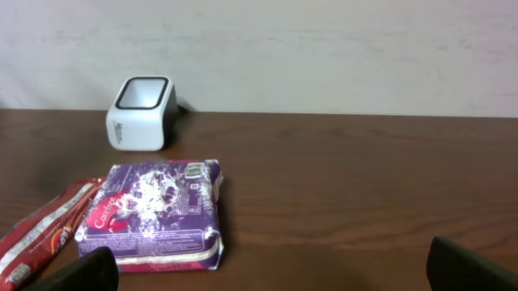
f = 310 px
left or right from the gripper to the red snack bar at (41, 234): Left.
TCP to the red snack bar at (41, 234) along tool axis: 169 millimeters.
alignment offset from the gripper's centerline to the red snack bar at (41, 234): 221 millimeters to the left; 121 millimeters down.
